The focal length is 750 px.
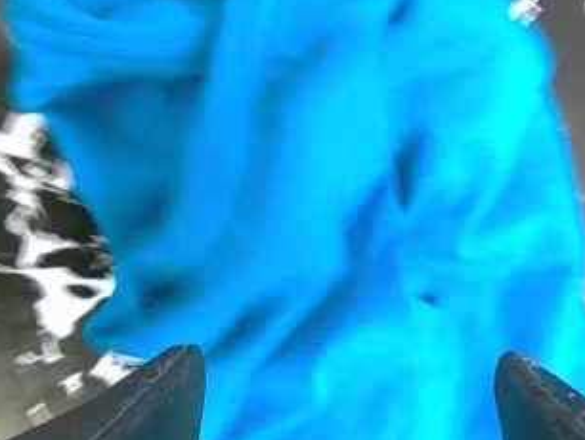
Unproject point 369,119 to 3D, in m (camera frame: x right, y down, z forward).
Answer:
(0.023, -0.029, 0.221)

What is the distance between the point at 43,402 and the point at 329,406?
89 mm

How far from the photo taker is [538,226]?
245mm

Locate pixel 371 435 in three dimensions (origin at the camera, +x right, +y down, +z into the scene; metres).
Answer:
(0.026, 0.071, 0.241)

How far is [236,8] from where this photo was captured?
220mm

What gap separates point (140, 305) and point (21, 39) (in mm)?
84

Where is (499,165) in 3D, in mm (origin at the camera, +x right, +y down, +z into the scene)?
(66, -17, 234)

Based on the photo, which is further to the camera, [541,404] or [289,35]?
[289,35]

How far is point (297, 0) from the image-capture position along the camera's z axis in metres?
0.221

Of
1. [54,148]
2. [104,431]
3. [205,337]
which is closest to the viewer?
[104,431]

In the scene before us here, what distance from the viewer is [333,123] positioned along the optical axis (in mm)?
216

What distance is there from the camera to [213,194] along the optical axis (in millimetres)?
218

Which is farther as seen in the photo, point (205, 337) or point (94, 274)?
point (94, 274)

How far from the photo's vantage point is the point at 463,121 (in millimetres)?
228

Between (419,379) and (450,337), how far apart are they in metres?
0.018

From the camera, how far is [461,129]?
0.228 meters

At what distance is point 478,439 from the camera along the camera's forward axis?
26.0 cm

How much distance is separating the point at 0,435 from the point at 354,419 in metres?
0.110

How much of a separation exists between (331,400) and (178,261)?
0.064 metres

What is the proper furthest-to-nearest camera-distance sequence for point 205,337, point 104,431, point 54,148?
1. point 54,148
2. point 205,337
3. point 104,431

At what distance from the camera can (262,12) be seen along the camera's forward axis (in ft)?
0.717

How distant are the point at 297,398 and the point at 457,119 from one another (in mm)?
98

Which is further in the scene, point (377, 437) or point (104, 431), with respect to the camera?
point (377, 437)
